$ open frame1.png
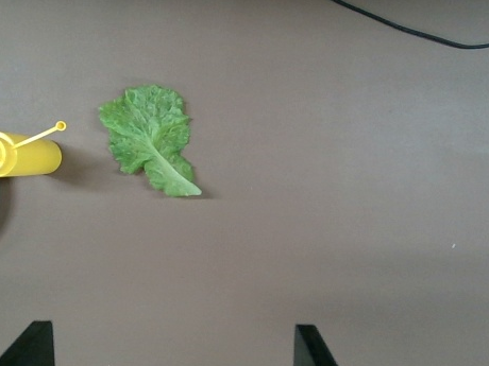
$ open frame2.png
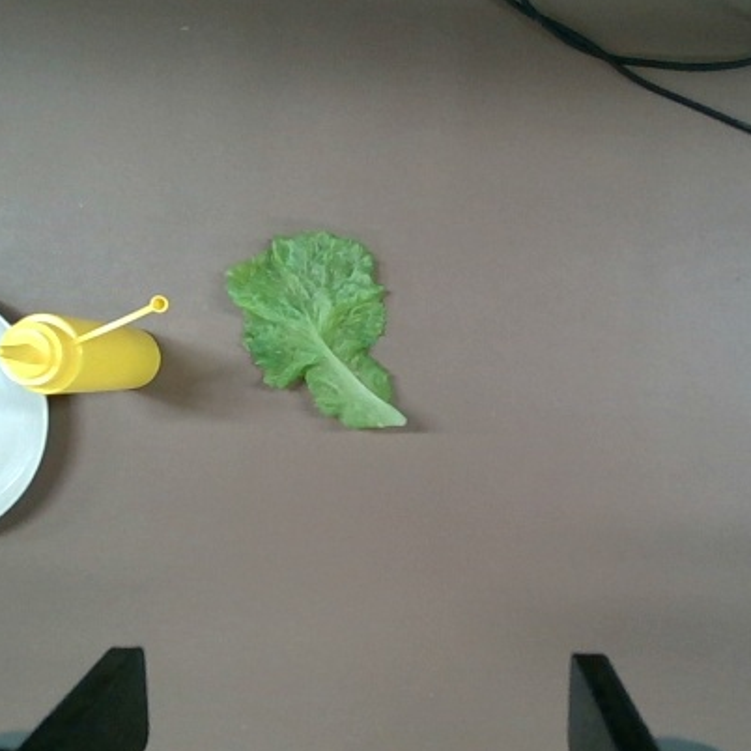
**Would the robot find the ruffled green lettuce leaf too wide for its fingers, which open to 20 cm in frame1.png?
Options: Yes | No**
No

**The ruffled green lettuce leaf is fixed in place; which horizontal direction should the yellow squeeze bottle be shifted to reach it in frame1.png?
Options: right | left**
right

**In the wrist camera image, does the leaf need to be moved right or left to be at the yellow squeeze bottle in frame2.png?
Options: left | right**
left

